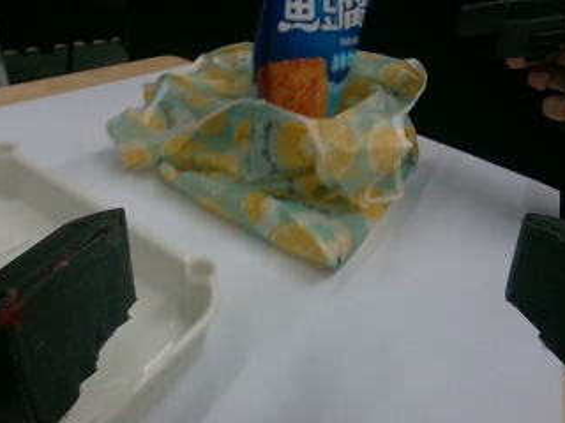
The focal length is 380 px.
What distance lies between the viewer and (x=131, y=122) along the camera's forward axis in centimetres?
29.8

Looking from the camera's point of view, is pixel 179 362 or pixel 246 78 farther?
pixel 246 78

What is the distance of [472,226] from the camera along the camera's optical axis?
0.354 metres

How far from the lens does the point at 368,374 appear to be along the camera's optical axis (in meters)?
0.212

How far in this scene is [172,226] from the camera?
278mm

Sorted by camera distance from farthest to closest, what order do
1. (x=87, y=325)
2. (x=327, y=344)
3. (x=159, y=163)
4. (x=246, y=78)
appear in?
1. (x=246, y=78)
2. (x=159, y=163)
3. (x=327, y=344)
4. (x=87, y=325)

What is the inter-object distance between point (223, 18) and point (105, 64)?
104.3 cm

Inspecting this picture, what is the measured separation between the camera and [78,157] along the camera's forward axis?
1.059 feet

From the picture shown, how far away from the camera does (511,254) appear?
327 millimetres

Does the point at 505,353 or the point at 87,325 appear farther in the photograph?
the point at 505,353

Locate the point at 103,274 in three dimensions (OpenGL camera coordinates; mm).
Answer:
(-35, -12, -75)

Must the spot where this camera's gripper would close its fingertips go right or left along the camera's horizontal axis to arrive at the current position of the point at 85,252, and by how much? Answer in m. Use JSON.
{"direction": "left", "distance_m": 0.046}

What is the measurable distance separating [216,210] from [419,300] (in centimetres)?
15.8

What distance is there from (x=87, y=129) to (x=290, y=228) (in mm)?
233

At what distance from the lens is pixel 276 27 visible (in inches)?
10.79

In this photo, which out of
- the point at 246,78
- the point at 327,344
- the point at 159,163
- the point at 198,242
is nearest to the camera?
the point at 327,344

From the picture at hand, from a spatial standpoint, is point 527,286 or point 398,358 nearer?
point 527,286

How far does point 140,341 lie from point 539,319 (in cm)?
18.2

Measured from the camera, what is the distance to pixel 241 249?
27.2 centimetres

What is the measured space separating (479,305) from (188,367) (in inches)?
8.04

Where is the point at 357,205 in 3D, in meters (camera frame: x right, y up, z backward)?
(0.057, 0.005, -0.290)

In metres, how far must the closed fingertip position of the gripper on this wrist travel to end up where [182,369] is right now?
0.117

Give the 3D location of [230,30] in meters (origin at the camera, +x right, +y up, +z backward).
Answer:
(-0.196, 0.682, -1.441)

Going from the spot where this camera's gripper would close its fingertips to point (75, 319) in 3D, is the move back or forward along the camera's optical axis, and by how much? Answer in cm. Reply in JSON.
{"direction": "back", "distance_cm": 4.6}

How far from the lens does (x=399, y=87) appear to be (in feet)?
1.255

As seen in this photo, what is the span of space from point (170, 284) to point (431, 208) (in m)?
0.257

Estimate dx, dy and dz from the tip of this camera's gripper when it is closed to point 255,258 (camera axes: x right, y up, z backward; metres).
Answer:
(-0.029, -0.025, -0.154)
